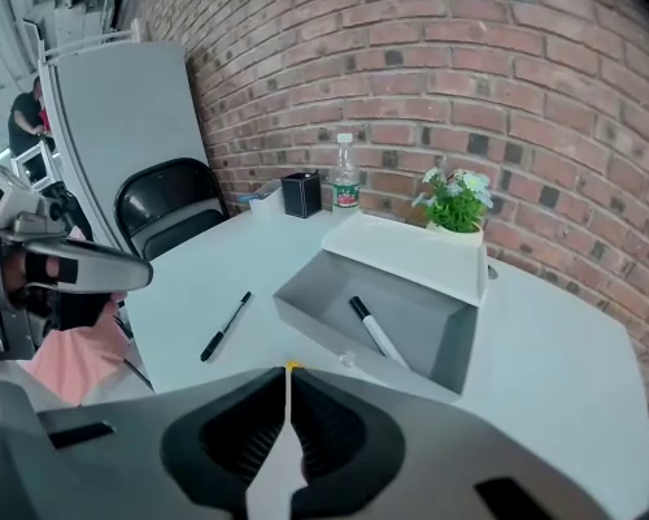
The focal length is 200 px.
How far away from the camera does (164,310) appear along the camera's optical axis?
29.2cm

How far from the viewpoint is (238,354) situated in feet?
0.767

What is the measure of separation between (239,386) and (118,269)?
0.445ft

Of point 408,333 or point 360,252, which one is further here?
point 360,252

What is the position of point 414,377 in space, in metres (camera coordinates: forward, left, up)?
(0.164, -0.089, -0.109)

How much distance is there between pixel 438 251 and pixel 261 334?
11.71 inches

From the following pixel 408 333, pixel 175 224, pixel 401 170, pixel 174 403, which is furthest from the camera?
pixel 175 224

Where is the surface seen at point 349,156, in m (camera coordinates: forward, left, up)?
(0.423, -0.062, 0.232)

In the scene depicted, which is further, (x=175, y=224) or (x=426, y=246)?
(x=175, y=224)

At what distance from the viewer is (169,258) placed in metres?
0.445

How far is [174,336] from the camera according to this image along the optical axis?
24.8cm

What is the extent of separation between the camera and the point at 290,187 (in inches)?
21.88

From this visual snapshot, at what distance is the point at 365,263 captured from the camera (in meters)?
0.288

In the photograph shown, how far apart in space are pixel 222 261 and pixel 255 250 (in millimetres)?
83

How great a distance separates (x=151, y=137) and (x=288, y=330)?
2.784 feet

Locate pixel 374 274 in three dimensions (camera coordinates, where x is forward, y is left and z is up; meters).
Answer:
(0.313, -0.080, -0.023)

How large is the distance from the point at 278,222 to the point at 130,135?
25.59 inches

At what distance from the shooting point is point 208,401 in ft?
0.174

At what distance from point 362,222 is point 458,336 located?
0.247 metres

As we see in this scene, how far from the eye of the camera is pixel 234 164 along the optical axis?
0.775 metres

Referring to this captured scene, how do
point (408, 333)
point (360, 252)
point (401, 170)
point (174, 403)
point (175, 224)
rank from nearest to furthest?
point (174, 403) → point (408, 333) → point (360, 252) → point (401, 170) → point (175, 224)

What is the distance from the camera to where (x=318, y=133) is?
1.700 feet

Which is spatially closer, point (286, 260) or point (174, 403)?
point (174, 403)
